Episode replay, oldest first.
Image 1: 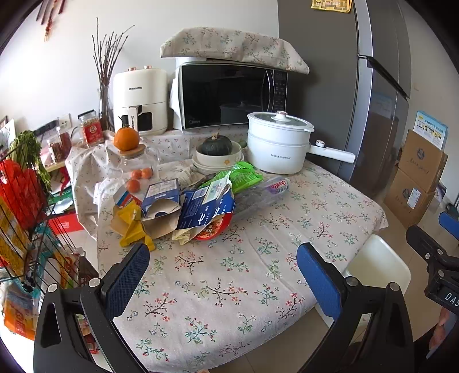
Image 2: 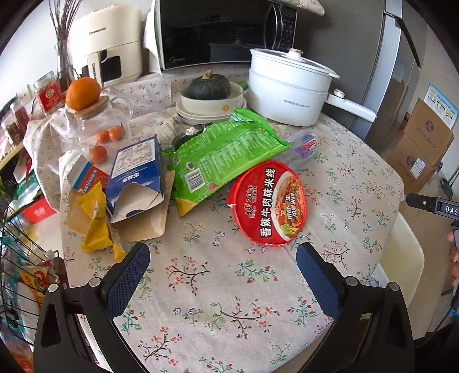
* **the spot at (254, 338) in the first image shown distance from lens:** 203 millimeters
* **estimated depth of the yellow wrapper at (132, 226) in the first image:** 323 millimeters
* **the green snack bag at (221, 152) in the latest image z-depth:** 246 millimeters
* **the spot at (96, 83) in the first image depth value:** 526 millimeters
